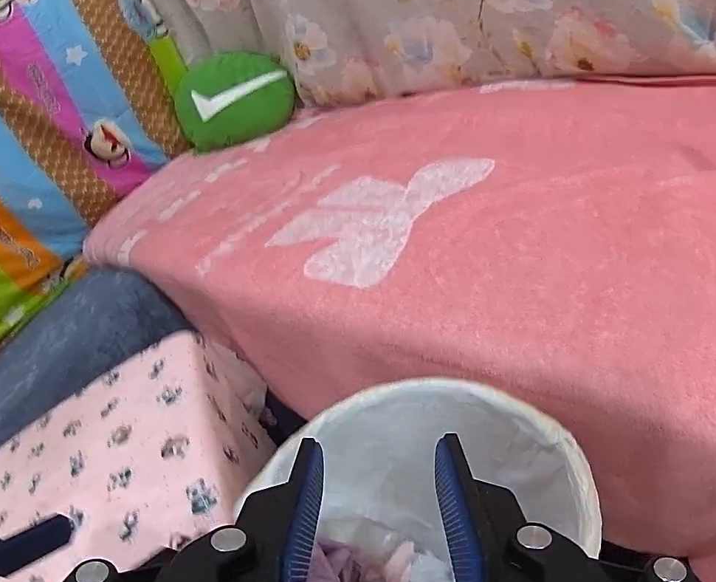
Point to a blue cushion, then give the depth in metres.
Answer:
(66, 327), 0.827 metres

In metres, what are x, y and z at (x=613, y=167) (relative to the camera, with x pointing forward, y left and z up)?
(0.446, -0.282, 0.147)

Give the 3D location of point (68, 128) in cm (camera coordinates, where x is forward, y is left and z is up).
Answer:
(95.1, 73.7, 43.5)

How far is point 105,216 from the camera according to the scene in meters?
1.09

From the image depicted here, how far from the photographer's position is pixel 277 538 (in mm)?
79

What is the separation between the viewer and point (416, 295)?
15.30 inches

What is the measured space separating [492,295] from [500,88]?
62.9cm

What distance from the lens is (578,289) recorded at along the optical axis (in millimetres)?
326

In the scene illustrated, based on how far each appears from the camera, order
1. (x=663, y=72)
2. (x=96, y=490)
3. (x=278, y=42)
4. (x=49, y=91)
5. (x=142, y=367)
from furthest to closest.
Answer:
(x=278, y=42) → (x=49, y=91) → (x=663, y=72) → (x=142, y=367) → (x=96, y=490)

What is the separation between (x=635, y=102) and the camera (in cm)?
57.0

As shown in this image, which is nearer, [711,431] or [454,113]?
[711,431]

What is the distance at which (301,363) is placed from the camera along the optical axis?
20.35 inches

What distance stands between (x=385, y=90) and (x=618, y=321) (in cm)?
94.1

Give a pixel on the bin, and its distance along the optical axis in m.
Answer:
[531, 438], 0.284 m

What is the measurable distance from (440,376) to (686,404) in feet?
0.62

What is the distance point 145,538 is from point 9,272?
0.93 m

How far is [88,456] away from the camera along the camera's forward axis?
0.43 m

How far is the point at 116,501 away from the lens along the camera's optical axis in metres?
0.36

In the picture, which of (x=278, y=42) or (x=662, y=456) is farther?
(x=278, y=42)
